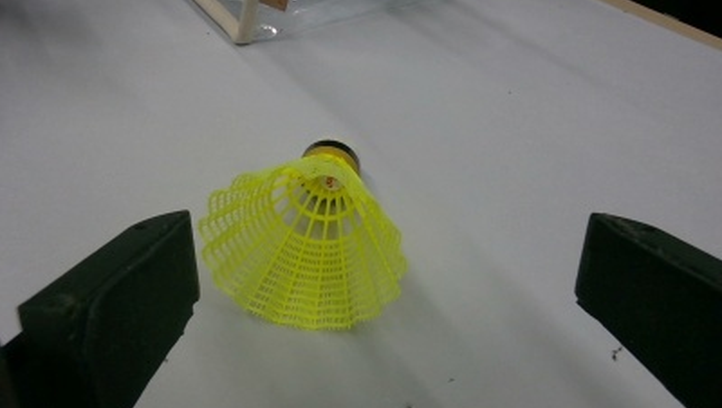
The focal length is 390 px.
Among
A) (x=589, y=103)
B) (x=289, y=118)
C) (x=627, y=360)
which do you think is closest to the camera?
(x=627, y=360)

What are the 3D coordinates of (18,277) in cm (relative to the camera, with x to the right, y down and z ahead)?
(-12.6, 2.7, 14.1)

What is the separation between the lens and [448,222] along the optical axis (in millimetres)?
178

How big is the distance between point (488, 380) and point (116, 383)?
0.116 metres

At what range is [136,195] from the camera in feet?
0.556

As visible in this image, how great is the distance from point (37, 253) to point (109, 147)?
6.1cm

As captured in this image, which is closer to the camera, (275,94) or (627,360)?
(627,360)

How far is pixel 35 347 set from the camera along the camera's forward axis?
0.052m

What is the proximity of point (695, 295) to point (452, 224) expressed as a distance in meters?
0.113

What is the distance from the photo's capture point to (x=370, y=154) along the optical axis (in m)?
0.201

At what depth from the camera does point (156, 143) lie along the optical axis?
0.192m

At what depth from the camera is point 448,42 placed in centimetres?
28.4

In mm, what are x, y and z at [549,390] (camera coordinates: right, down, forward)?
(65, 64, 136)

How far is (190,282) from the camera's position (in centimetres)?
8.2

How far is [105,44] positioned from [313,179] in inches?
7.28

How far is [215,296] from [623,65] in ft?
1.030

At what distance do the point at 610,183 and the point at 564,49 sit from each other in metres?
0.139

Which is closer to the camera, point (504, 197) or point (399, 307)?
point (399, 307)

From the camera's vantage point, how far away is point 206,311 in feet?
0.461

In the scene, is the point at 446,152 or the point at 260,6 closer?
the point at 446,152

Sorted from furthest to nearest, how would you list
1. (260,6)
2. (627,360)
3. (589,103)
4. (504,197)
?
(260,6) > (589,103) > (504,197) > (627,360)

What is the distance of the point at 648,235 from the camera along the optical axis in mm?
77

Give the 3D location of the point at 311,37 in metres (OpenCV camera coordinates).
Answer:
(-0.035, -0.116, 0.271)
